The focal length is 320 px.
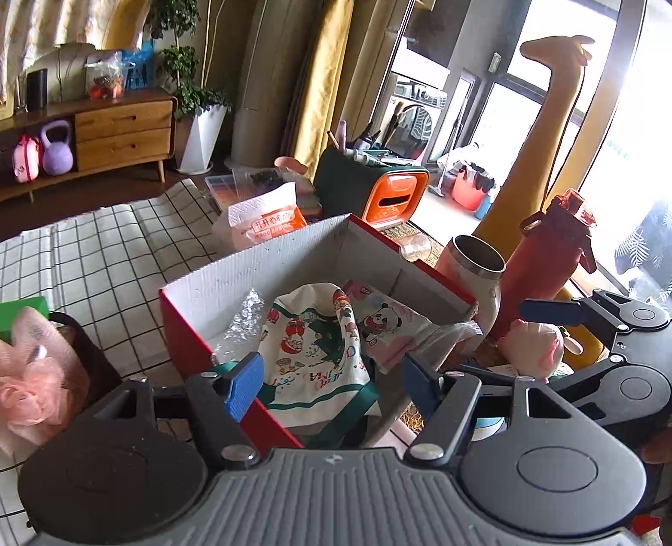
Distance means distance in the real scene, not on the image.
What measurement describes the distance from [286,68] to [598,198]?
7.540 feet

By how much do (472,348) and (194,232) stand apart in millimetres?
432

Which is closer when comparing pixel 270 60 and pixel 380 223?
pixel 380 223

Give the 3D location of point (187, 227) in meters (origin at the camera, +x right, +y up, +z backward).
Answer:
(-0.234, 0.074, -0.469)

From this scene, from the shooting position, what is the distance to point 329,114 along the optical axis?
1486mm

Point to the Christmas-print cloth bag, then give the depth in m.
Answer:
[313,352], 0.325 m

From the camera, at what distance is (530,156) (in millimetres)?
819

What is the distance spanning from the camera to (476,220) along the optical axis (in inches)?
91.92

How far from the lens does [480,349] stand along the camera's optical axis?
0.434m

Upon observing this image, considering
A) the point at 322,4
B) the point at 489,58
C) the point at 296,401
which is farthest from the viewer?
the point at 489,58

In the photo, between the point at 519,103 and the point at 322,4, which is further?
the point at 519,103

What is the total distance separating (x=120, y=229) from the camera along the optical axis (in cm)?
42.2

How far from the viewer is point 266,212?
1.362 feet

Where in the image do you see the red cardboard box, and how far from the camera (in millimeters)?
(188, 334), 227 millimeters

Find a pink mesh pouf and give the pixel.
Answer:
(18,382)

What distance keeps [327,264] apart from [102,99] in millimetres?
1463

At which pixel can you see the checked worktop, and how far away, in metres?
[100, 257], 0.370 metres

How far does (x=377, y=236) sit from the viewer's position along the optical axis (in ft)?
1.321

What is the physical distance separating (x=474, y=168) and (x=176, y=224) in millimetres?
2549

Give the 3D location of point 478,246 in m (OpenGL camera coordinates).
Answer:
(0.199, 0.038, -0.419)

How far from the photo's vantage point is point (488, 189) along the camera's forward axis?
227.7cm

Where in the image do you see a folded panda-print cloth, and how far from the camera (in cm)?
[388, 326], 33.7 cm
